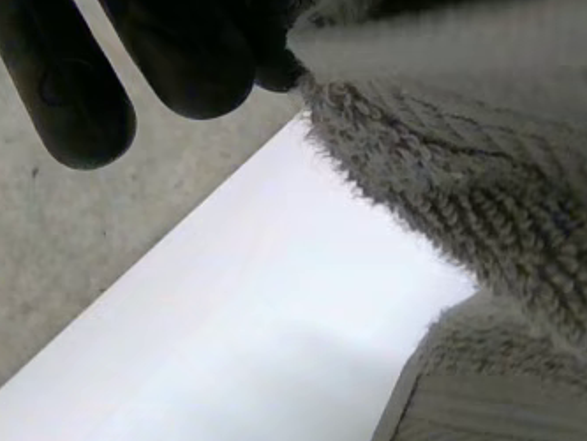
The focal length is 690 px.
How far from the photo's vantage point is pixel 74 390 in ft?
1.32

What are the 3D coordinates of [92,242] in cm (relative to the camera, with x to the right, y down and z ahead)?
(-14.9, 1.6, 51.4)

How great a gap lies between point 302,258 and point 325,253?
0.01 metres

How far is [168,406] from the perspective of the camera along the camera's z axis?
323mm

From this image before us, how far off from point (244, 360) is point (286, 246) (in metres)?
0.09

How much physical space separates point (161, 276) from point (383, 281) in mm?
213

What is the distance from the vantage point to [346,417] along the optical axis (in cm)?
24.2

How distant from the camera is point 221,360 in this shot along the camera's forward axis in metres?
0.33

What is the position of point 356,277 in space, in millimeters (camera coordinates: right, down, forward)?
(28, 25, 311)

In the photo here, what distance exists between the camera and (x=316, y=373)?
27.3 cm

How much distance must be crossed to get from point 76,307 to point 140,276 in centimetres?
5.7

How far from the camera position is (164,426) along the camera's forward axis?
311mm

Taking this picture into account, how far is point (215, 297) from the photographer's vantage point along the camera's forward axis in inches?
15.17

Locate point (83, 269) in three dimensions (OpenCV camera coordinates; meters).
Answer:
(-0.154, 0.035, 0.513)

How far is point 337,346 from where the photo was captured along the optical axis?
0.28 metres

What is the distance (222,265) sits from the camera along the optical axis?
0.42 m
